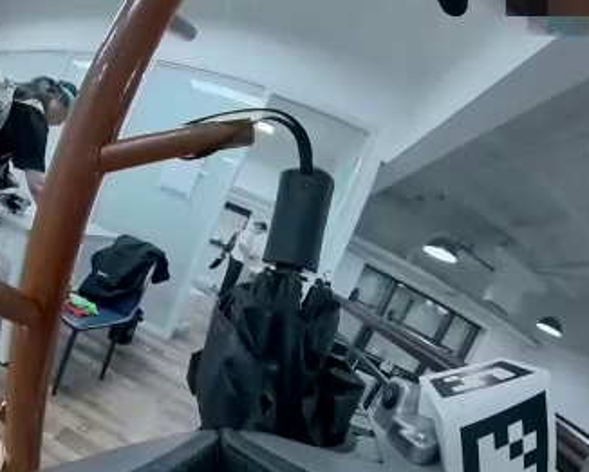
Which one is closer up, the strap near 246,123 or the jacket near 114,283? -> The strap
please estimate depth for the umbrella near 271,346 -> 0.12 m
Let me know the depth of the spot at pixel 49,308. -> 0.13 m
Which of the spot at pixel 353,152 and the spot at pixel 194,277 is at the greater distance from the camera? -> The spot at pixel 353,152
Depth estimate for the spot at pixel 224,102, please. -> 2.51 m
